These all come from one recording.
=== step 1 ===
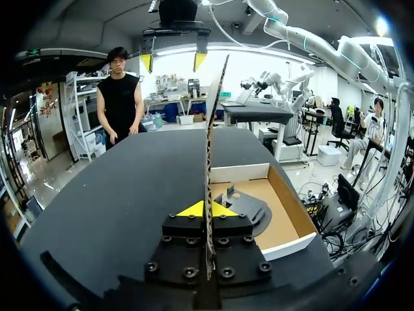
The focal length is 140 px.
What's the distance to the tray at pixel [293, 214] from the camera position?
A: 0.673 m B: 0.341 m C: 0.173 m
C
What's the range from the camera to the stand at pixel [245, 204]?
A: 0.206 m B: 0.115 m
A
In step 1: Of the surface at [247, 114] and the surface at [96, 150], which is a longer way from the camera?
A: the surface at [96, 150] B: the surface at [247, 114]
A
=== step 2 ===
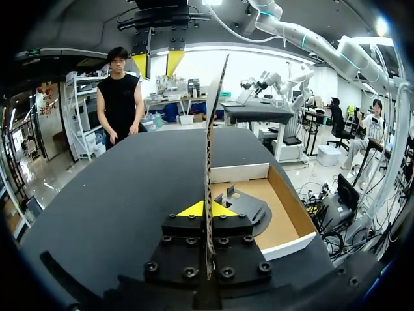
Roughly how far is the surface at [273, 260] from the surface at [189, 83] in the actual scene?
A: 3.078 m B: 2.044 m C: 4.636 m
C
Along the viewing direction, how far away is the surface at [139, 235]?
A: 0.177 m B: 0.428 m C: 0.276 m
A
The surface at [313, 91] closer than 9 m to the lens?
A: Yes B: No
A
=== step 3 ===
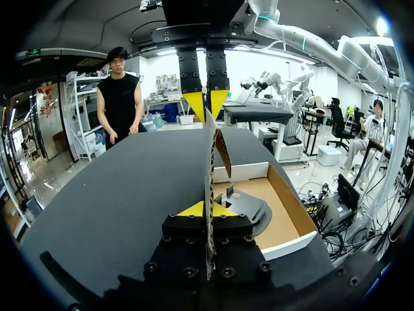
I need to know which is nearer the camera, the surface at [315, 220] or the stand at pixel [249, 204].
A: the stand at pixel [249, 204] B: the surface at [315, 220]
A
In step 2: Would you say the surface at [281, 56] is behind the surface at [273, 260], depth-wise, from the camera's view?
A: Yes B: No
A
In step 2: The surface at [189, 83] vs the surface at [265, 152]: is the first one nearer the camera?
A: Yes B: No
B
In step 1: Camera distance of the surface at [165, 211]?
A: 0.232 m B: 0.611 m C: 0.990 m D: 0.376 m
A
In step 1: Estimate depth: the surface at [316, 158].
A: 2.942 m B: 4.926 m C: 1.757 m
C
